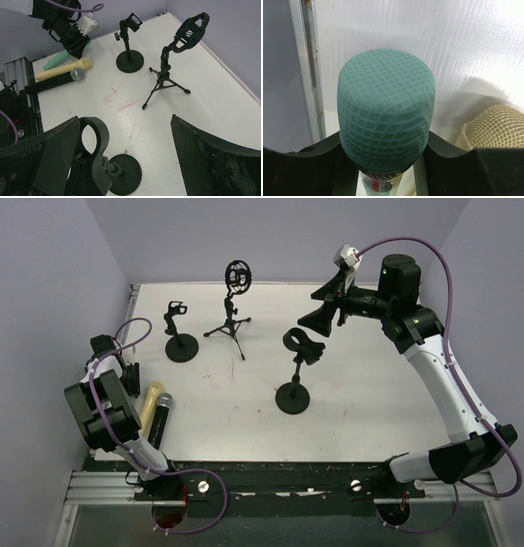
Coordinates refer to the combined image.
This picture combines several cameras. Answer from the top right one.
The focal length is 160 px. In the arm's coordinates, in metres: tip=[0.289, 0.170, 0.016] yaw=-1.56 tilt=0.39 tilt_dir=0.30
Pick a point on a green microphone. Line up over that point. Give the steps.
Green microphone: at (386, 110)
Going straight down, the gripper lands at: (387, 120)
Offset right in the picture ≈ 0.012 m
Offset up in the picture ≈ 0.057 m
Picture right, in the arm's axes = (cos(yaw), sin(yaw)) = (cos(-1.56), sin(-1.56)) = (0.011, -1.000)
Picture up, in the arm's axes = (-sin(yaw), cos(yaw)) = (1.000, 0.011)
Move = offset right × picture right + offset up × picture up = 0.012 × (0.011, -1.000) + 0.057 × (1.000, 0.011) = (0.057, -0.011) m
New position = tip + move = (0.289, 0.170) + (0.057, -0.011) = (0.346, 0.159) m
Length of the move = √(0.057² + (-0.011)²) = 0.058 m
Lined up already (within 0.02 m)? 0.058 ≥ 0.02, so no
